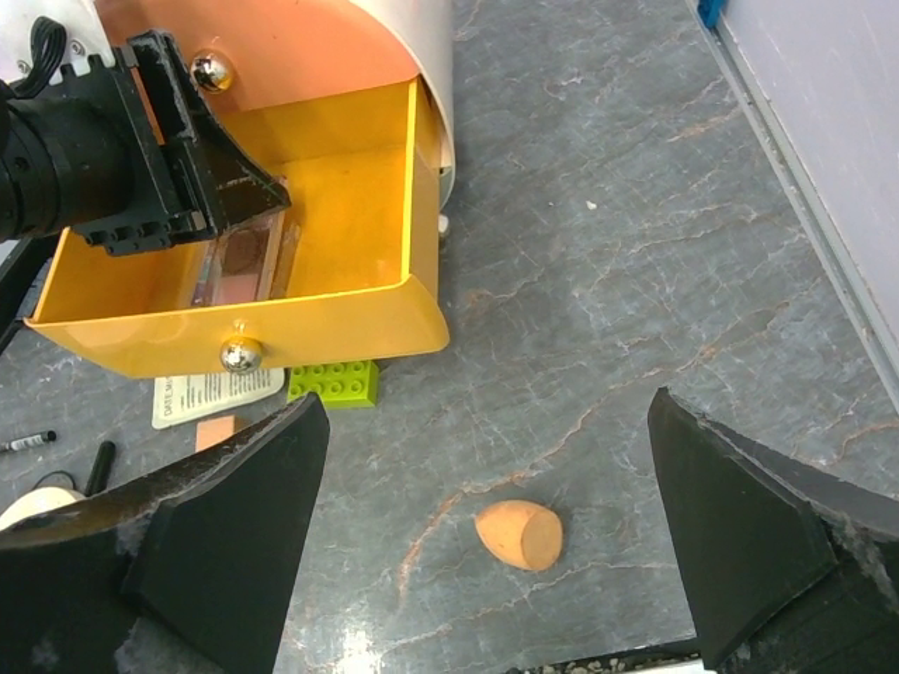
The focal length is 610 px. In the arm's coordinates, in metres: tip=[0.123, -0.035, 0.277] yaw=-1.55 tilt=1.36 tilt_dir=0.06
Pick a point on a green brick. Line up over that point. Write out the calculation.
Green brick: at (344, 382)
Where the gripper would land: (571, 551)
Offset right in the picture ≈ -0.159 m
Offset up in the picture ≈ 0.120 m
Picture right, in the arm's axes = (cos(yaw), sin(yaw)) = (cos(-1.55), sin(-1.55)) = (0.021, -1.000)
Picture up, in the arm's axes = (-sin(yaw), cos(yaw)) = (1.000, 0.021)
Move = offset right · picture right + offset up · picture up = -0.159 · (0.021, -1.000) + 0.120 · (1.000, 0.021) = (0.117, 0.162) m
Target = tip + move = (0.123, -0.035) + (0.117, 0.162) = (0.240, 0.127) m
Length of the move = √(0.117² + 0.162²) = 0.200 m
Lined up already (within 0.02 m)? 0.200 ≥ 0.02, so no
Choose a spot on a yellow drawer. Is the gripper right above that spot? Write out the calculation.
Yellow drawer: at (353, 143)
Where the gripper would land: (571, 551)
Offset right in the picture ≈ -0.131 m
Offset up in the picture ≈ 0.266 m
Picture right, in the arm's axes = (cos(yaw), sin(yaw)) = (cos(-1.55), sin(-1.55)) = (0.021, -1.000)
Picture up, in the arm's axes = (-sin(yaw), cos(yaw)) = (1.000, 0.021)
Move = offset right · picture right + offset up · picture up = -0.131 · (0.021, -1.000) + 0.266 · (1.000, 0.021) = (0.263, 0.137) m
Target = tip + move = (0.123, -0.035) + (0.263, 0.137) = (0.386, 0.102) m
Length of the move = √(0.263² + 0.137²) = 0.297 m
Lined up (within 0.02 m)? 0.297 ≥ 0.02, so no
